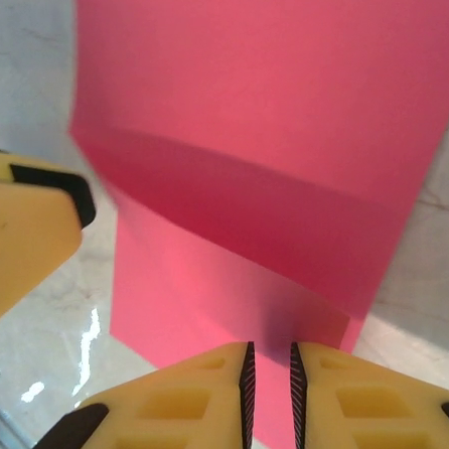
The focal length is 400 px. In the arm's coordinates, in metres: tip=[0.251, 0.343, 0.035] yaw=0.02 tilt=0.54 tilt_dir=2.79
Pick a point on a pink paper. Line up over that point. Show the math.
Pink paper: pixel (263, 113)
Spot straight below the gripper: (312, 316)
Error right in the image ≈ -0.014 m
Error up in the image ≈ 0.056 m
Image right, in the arm's axes = (cos(yaw), sin(yaw)) = (cos(0.02), sin(0.02)) = (1.000, 0.020)
Image up, in the arm's axes = (-sin(yaw), cos(yaw)) = (-0.020, 1.000)
Move = error right · image right + error up · image up = -0.014 · (1.000, 0.020) + 0.056 · (-0.020, 1.000) = (-0.015, 0.056) m
Target = tip + move = (0.251, 0.343) + (-0.015, 0.056) = (0.236, 0.399) m
Length of the move = √((-0.015)² + 0.056²) = 0.058 m
Lined up before moving (within 0.02 m)? 0.058 ≥ 0.02, so no
